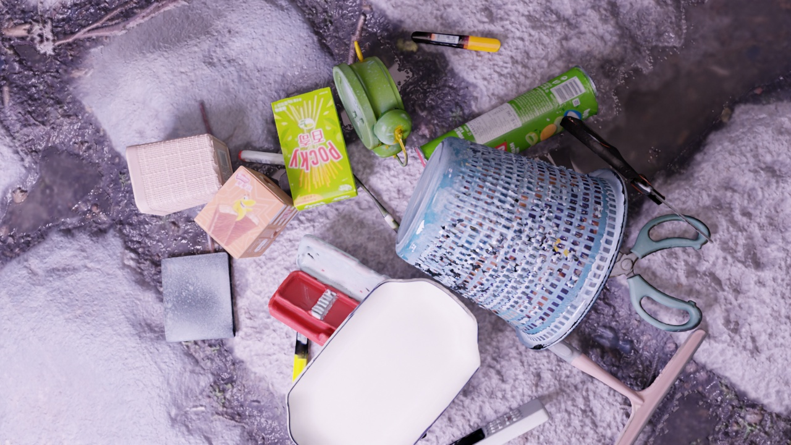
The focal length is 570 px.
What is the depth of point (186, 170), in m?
0.722
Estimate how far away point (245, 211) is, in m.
0.717
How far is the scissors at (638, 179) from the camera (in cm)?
66.7
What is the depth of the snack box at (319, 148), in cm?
77.1
